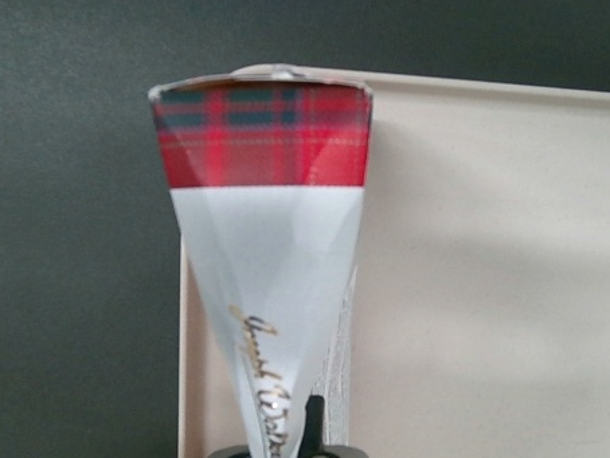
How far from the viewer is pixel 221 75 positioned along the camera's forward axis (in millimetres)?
222

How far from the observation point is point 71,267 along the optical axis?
0.750ft

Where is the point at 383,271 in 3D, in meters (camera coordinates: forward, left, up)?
(0.231, -0.035, -0.019)

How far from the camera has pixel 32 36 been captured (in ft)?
0.719

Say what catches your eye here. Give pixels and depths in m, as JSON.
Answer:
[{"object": "red cookie box", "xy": [264, 273], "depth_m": 0.115}]

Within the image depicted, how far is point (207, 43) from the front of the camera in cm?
22.0

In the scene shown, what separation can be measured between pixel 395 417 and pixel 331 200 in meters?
0.159

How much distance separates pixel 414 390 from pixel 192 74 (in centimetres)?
17.0

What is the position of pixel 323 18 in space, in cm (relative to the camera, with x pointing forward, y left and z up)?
(22.0, -0.8, 8.8)

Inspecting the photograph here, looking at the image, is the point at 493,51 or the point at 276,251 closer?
the point at 276,251

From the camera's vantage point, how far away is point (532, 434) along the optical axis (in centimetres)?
24.0

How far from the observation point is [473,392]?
238mm

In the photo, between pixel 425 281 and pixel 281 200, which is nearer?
pixel 281 200

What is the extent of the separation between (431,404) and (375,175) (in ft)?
0.361

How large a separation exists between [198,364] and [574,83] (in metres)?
0.207

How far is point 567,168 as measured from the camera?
0.228 metres

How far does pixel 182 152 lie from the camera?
0.115 meters
